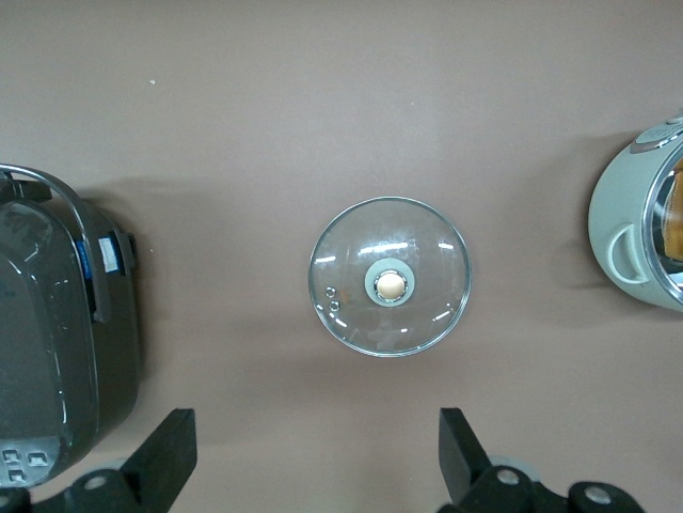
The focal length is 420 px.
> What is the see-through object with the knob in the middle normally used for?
It is used to cover a pot or pan while cooking.
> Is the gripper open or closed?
Open
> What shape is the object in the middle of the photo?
Round
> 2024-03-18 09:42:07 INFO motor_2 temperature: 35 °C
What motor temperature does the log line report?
35 °C
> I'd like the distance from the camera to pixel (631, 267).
50.6cm
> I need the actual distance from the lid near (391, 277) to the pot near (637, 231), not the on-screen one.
30.0cm
